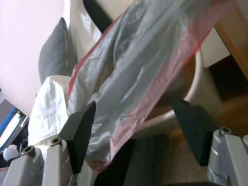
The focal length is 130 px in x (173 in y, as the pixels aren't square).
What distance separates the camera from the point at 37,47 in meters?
1.043

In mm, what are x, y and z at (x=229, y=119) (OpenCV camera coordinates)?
(420, 78, 493)

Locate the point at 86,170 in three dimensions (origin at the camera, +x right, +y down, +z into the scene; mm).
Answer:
(-129, 195, 418)

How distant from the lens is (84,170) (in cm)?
41.5

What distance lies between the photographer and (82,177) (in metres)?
0.405

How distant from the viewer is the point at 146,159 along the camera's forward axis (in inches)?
25.74

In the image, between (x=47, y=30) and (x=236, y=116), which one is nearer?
(x=236, y=116)

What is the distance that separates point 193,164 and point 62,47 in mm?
770

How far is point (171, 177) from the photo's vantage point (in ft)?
2.049

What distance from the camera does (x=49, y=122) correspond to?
1.252 feet

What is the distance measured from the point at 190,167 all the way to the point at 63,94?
586mm

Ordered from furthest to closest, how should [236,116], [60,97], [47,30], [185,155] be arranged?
[47,30] > [185,155] > [236,116] > [60,97]

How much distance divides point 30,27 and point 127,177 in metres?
1.060

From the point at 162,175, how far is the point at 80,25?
773mm

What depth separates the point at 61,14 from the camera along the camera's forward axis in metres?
0.810

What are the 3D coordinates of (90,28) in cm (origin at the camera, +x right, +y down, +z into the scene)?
(-19.3, -28.1, 72.3)

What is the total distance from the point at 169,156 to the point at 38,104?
0.642m

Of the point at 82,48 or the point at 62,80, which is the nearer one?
the point at 62,80

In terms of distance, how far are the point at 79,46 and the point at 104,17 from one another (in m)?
0.214

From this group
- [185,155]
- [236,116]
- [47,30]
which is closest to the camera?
[236,116]

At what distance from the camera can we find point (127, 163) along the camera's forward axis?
580mm

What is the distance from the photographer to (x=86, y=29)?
725 millimetres
